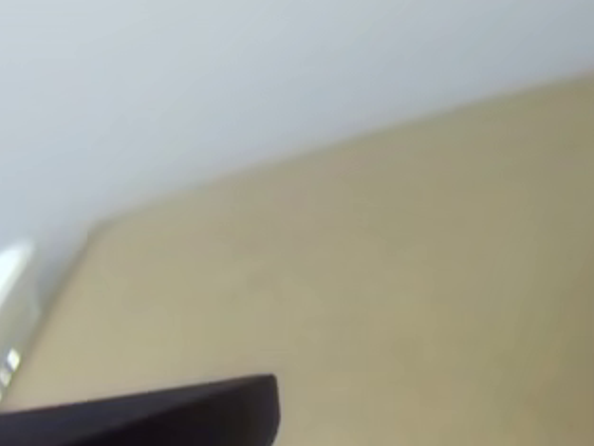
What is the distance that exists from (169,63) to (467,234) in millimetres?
522

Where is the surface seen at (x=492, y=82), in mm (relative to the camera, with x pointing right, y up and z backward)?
(222, 165, -724)

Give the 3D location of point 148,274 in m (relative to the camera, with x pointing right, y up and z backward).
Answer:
(-0.094, -0.031, -0.404)

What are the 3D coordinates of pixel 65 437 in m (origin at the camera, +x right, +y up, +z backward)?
(-0.025, -0.022, -0.064)

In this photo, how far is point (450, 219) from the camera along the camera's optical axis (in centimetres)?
33.8

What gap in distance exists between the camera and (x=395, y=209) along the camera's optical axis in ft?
1.201

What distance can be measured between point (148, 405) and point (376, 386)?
180 millimetres

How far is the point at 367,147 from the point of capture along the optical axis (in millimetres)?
462

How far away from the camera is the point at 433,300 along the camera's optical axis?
28.3 centimetres

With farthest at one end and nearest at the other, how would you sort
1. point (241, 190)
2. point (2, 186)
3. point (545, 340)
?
point (2, 186) > point (241, 190) > point (545, 340)

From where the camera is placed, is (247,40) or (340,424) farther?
(247,40)

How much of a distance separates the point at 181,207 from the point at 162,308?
0.446 feet

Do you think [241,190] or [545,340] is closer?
[545,340]

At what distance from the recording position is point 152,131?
78.1 centimetres

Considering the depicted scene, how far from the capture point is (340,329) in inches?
11.36

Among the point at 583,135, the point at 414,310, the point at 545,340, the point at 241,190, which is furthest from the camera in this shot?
the point at 241,190

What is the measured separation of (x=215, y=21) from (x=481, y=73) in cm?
31.1

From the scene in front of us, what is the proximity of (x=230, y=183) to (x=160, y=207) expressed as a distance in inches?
2.30

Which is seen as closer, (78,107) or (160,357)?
(160,357)

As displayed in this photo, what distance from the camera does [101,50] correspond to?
2.432 ft

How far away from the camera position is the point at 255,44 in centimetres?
72.6

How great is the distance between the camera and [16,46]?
74.7 centimetres

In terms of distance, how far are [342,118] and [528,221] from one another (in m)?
0.467
